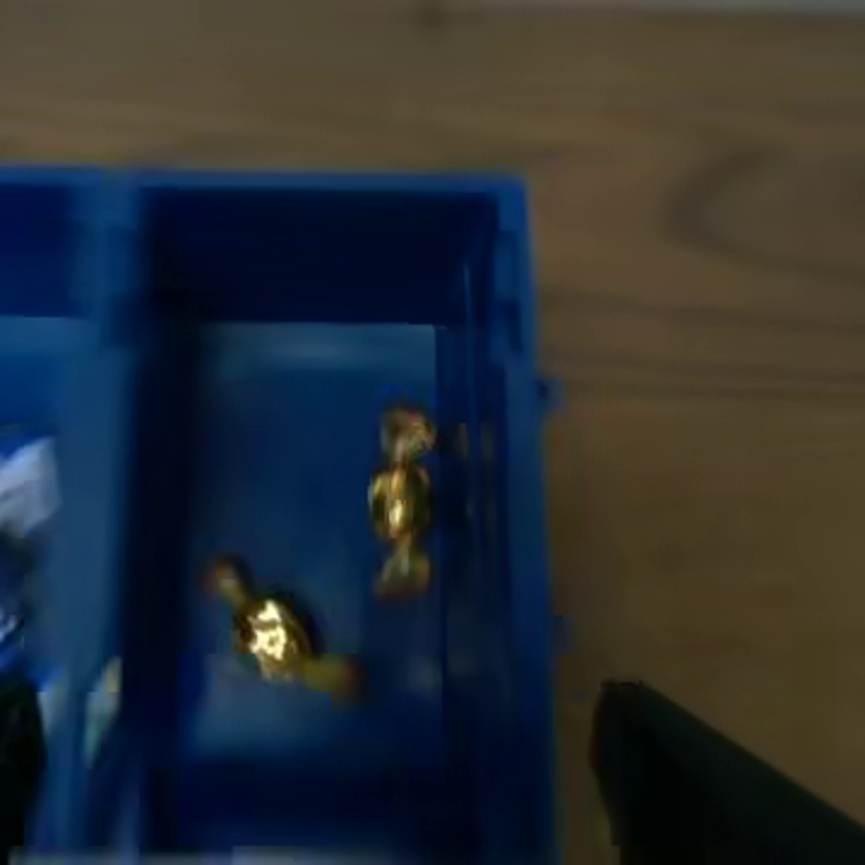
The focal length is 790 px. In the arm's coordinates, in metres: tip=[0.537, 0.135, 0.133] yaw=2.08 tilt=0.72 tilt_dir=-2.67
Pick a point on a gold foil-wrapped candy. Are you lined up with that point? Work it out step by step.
Gold foil-wrapped candy: pixel (270, 628)
Going straight down, the gripper lands at: (313, 647)
Gap right in the picture ≈ -0.012 m
Gap up in the picture ≈ 0.005 m
Picture right, in the arm's axes = (cos(yaw), sin(yaw)) = (cos(2.08), sin(2.08)) = (-0.487, 0.873)
Picture up, in the arm's axes = (-sin(yaw), cos(yaw)) = (-0.873, -0.487)
Move = gap right × picture right + gap up × picture up = -0.012 × (-0.487, 0.873) + 0.005 × (-0.873, -0.487) = (0.001, -0.013) m
Target = tip + move = (0.537, 0.135) + (0.001, -0.013) = (0.538, 0.122) m
Distance to move = √(0.001² + (-0.013)²) = 0.013 m
Lined up (within 0.02 m)? 0.013 < 0.02, so yes
